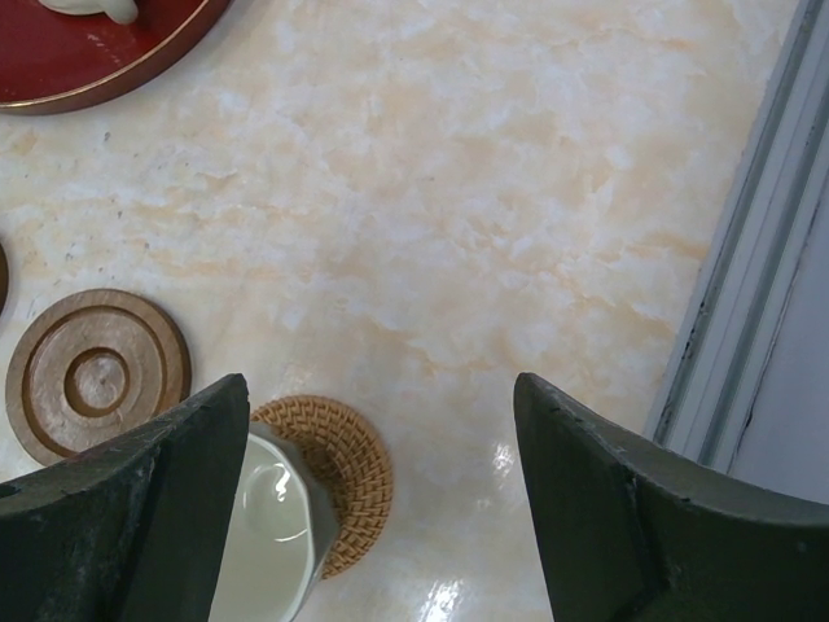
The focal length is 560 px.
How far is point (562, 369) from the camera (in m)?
0.315
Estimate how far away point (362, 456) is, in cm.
31.0
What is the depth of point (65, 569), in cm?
6.5
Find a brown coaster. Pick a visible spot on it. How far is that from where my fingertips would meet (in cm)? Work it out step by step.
Where the fingertips would meet: pixel (380, 392), depth: about 14.9 cm
Brown coaster: pixel (336, 439), depth: about 31.3 cm
Forward = object depth - fingertip depth = 31.3 - 14.9 = 16.4 cm
Right of the fingertips: about -2.9 cm
Down from the fingertips: about 4.9 cm
Distance = sqrt(forward^2 + right^2 + down^2) = sqrt(16.4^2 + (-2.9)^2 + 4.9^2) = 17.4 cm
